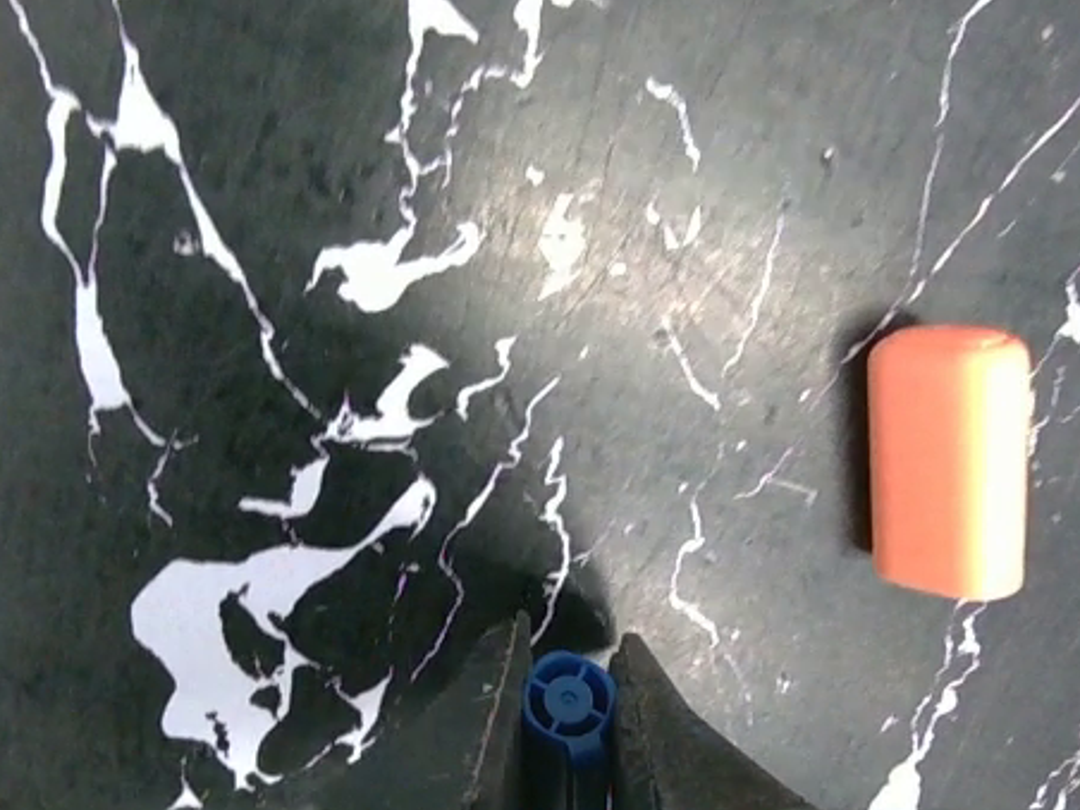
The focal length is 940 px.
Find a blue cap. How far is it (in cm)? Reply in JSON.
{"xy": [569, 694], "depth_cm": 12.5}
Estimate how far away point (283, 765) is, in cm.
15.1
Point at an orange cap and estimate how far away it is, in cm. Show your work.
Pixel: (952, 407)
Endpoints: (950, 326), (950, 596)
Size in pixels = 596 - 326 = 270 px
True size ≈ 4.1 cm
Depth = focal length × true size / size in pixels = 940 × 4.1 / 270 = 14.3 cm
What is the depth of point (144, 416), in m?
0.13
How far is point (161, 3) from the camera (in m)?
0.11
